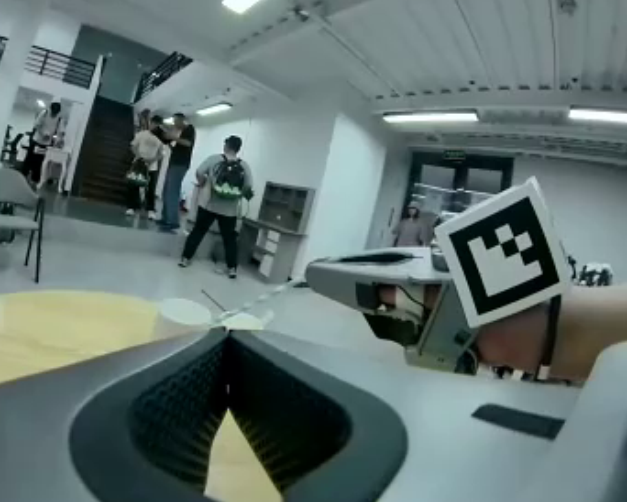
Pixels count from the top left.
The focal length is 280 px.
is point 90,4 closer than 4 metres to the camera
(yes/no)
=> Yes.
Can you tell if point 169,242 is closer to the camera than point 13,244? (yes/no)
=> No.
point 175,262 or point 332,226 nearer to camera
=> point 175,262
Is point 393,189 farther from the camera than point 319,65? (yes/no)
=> Yes.
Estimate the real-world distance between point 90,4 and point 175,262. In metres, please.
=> 3.4
